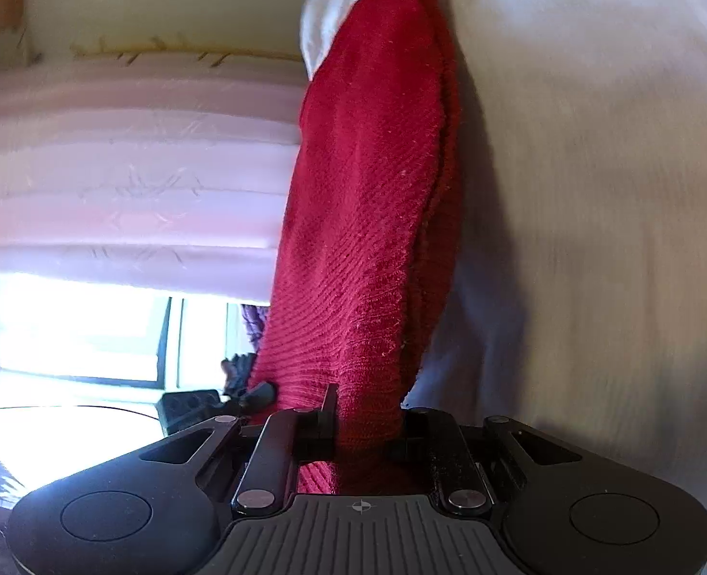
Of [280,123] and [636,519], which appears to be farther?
[280,123]

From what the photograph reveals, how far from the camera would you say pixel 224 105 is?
1.24m

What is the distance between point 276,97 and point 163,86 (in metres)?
0.52

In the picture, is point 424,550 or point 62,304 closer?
point 424,550

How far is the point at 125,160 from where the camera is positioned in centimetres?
105.2

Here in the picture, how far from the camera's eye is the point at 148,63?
4.125ft

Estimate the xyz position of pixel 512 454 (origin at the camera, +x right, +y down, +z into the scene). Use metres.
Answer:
(0.035, 0.036, 0.068)

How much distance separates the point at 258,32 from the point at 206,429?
1.89m

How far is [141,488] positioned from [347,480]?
5.5 centimetres

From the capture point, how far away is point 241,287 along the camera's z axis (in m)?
1.05

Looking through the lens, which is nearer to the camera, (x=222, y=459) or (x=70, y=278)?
(x=222, y=459)

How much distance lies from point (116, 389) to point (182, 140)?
1.61m

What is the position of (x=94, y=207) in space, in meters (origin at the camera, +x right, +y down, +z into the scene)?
(-0.868, -0.282, 0.961)

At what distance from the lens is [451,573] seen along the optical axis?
37 millimetres

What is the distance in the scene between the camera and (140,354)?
1.70m

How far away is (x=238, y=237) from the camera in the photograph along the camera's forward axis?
1.09m

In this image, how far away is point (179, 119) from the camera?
45.91 inches
